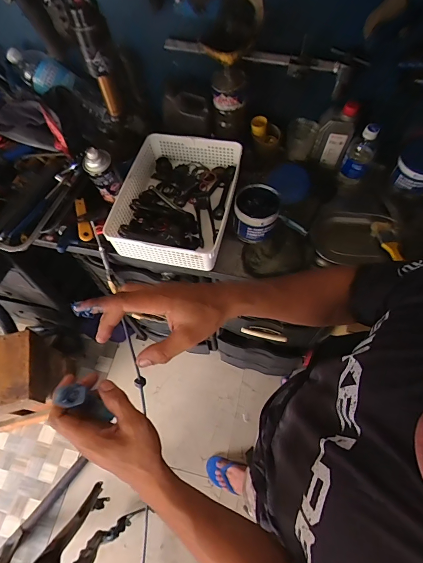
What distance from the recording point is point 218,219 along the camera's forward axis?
2.603 feet

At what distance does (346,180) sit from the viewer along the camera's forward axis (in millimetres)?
873

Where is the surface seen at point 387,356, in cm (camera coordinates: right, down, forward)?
(14.9, 6.4, 28.6)

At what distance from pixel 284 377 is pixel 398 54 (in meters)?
1.17

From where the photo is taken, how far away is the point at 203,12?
25.70 inches

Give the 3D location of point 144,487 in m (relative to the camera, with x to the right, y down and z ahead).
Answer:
(-0.073, 0.222, 0.363)

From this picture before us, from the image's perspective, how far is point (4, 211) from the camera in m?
0.76

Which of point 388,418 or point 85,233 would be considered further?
point 85,233

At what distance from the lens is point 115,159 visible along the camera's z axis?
0.80m

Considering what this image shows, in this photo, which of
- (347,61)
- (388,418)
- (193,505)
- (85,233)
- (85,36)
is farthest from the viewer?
(85,233)

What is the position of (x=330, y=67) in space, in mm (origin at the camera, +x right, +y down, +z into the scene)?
(248, -449, 703)

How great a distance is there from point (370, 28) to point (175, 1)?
374 millimetres

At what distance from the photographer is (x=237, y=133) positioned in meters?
0.82

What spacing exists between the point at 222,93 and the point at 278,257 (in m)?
0.37

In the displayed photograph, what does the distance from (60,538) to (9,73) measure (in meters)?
1.23

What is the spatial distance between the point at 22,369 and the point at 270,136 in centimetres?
107.4

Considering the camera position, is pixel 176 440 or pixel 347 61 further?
pixel 176 440

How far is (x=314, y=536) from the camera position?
10.59 inches

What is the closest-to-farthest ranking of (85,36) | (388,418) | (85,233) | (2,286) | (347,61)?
(388,418)
(85,36)
(347,61)
(85,233)
(2,286)

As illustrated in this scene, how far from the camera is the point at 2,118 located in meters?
0.77

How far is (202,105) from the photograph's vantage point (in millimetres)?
770

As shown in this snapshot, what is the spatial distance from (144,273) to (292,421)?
524 mm

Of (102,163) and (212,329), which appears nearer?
(212,329)
